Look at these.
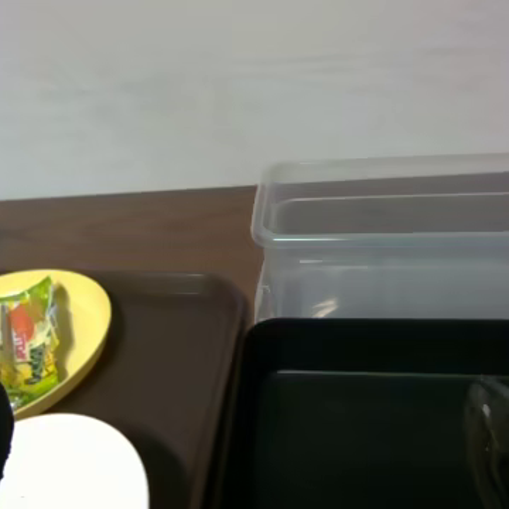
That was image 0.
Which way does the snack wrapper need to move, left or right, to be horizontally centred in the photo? Right
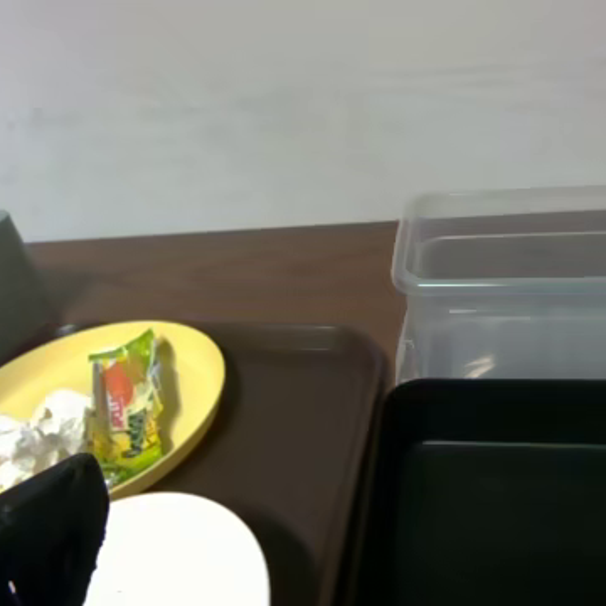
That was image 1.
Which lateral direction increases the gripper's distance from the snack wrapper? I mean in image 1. Right
